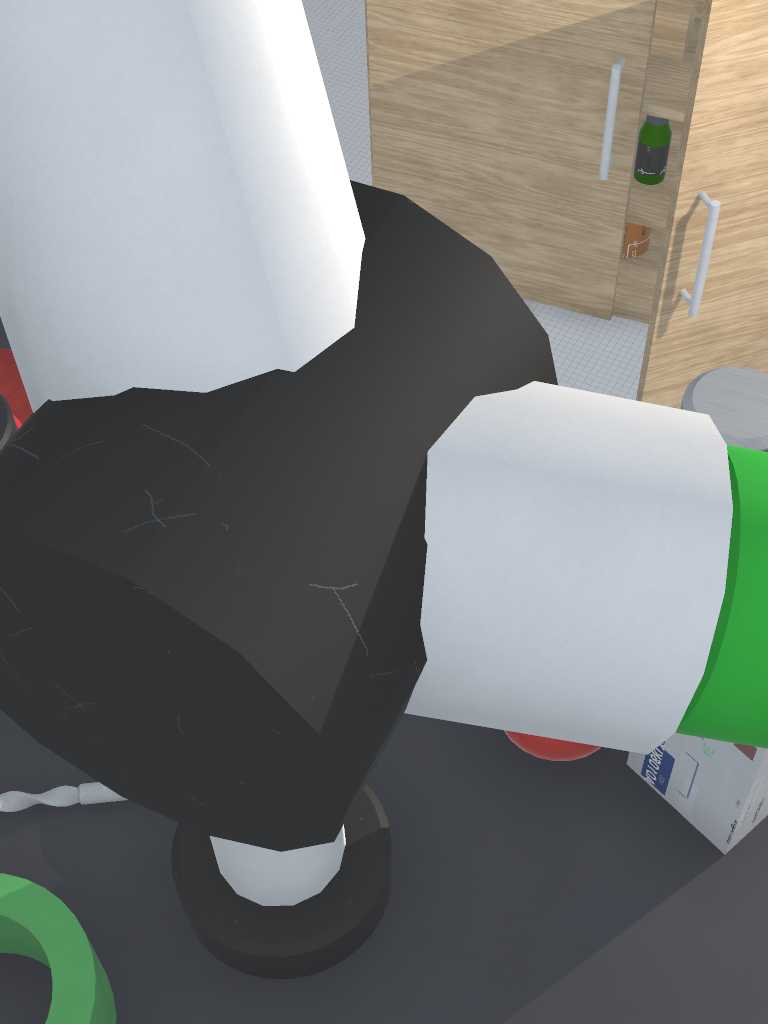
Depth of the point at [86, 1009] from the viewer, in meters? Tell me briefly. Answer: About 0.559 m from the camera.
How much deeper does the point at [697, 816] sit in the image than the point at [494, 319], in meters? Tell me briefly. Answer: Something like 0.426 m.
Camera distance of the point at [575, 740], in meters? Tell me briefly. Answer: Somewhere near 0.224 m.
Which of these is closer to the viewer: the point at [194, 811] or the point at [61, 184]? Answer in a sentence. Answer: That's the point at [61, 184].
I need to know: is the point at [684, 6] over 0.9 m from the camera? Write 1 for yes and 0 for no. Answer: 1
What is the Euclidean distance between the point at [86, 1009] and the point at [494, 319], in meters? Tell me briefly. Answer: Around 0.435 m, point to point.
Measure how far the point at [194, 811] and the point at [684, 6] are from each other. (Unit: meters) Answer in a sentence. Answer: I get 1.694 m.
